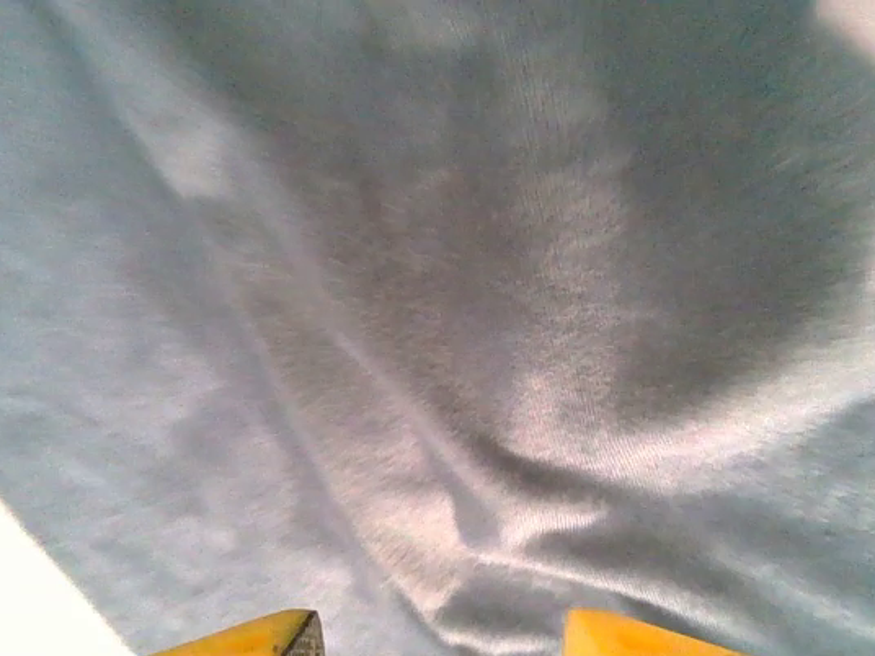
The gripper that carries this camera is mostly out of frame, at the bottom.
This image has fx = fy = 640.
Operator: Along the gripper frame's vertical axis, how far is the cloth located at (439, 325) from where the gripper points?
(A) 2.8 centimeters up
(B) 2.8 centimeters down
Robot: (A)
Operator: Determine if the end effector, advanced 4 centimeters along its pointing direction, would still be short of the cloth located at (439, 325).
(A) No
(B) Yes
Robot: (B)
